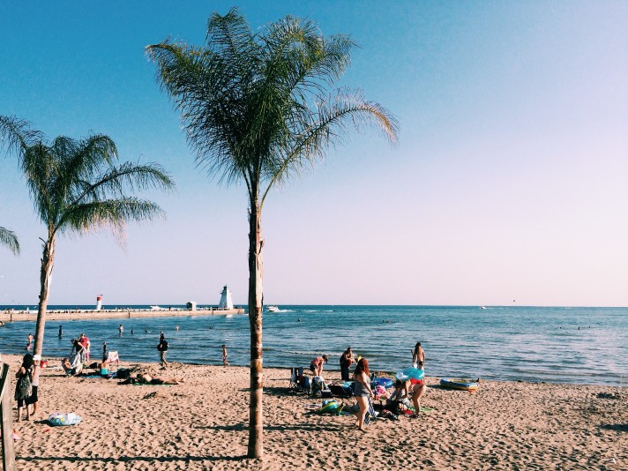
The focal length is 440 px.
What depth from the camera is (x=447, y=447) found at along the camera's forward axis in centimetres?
975

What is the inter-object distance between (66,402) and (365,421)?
9.30m

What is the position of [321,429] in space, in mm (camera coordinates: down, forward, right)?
(4802, 10812, 185)

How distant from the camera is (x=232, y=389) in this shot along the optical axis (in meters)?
17.2

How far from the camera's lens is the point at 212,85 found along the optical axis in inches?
333

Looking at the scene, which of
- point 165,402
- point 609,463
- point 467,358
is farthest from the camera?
point 467,358

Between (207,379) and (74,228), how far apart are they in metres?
10.1

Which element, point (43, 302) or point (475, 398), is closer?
point (43, 302)

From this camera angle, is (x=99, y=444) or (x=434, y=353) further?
(x=434, y=353)

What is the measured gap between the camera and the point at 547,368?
29.9m

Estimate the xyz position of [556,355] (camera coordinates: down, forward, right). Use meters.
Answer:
(10.23, 37.50, 20.81)

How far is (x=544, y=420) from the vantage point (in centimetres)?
1323

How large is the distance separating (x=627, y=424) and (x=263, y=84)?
13.7 metres

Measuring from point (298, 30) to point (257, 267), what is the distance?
454 centimetres

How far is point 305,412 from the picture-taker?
12688mm

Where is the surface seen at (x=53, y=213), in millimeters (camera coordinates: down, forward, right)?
(-630, 12758, -7593)

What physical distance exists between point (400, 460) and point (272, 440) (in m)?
2.91

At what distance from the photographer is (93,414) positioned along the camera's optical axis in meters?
12.1

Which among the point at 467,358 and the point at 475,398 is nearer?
the point at 475,398

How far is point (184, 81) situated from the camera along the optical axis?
333 inches

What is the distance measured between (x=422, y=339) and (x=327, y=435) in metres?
44.7

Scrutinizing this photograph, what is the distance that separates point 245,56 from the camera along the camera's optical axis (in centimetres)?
841

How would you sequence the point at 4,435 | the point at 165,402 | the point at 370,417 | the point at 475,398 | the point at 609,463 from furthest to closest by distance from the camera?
1. the point at 475,398
2. the point at 165,402
3. the point at 370,417
4. the point at 609,463
5. the point at 4,435
